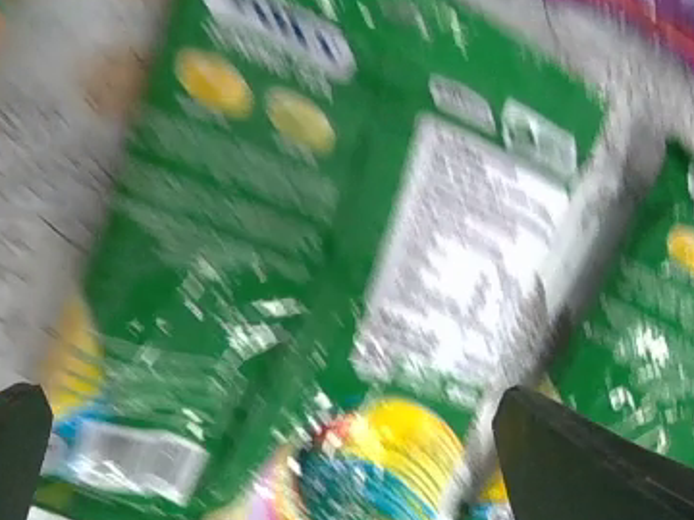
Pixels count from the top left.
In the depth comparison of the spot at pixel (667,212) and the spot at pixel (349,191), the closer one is the spot at pixel (349,191).
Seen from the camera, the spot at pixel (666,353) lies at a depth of 0.247 m.
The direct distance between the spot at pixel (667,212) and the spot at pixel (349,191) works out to 0.112 m.
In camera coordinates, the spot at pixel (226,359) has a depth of 0.193 m.
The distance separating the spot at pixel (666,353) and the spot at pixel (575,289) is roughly 0.035 m.
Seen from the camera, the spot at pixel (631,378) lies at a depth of 0.246 m.
